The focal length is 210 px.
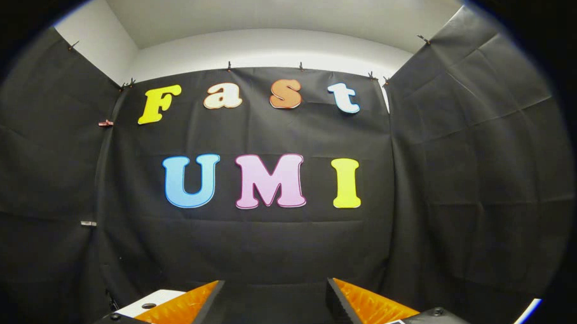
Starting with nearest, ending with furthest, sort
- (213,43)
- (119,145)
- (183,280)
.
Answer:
(183,280) < (119,145) < (213,43)

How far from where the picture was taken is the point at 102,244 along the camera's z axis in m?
0.719

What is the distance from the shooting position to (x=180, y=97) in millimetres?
1283

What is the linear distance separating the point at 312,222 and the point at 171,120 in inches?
43.59

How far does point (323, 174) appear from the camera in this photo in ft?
3.642

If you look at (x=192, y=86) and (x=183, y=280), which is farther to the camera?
(x=192, y=86)

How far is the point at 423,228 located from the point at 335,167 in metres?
0.624

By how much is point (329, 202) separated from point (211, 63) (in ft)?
5.138

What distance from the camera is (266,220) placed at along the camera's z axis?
3.128 ft

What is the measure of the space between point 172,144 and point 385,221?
52.24 inches

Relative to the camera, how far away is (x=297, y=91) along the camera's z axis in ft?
4.596

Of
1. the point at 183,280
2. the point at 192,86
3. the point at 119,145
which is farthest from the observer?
the point at 192,86

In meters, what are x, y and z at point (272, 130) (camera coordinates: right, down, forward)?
(-0.089, -0.213, 1.207)

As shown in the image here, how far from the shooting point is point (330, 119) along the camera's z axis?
131.1 cm

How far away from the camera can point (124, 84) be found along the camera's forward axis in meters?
1.390

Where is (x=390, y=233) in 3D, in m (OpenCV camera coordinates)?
(0.599, 0.446, 1.035)

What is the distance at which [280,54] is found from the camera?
5.348ft

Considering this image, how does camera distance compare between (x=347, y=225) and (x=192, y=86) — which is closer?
(x=347, y=225)

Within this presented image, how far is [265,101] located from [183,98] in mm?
581

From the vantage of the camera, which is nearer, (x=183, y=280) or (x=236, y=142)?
(x=183, y=280)

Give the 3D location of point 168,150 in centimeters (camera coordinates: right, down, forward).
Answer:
(-68.2, -9.8, 105.6)

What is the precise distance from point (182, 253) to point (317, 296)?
28.96 inches

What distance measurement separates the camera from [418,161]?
1.045m
